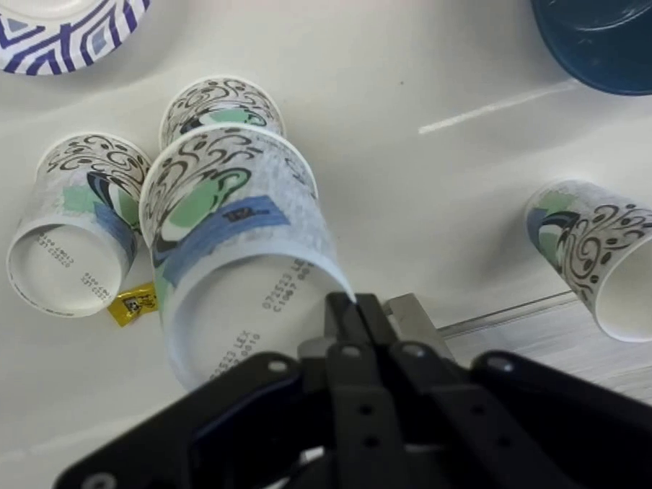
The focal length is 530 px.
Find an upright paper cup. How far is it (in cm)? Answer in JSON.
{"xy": [619, 248], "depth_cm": 32.4}
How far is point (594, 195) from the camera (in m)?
0.377
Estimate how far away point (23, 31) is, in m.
0.313
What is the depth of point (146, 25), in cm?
33.1
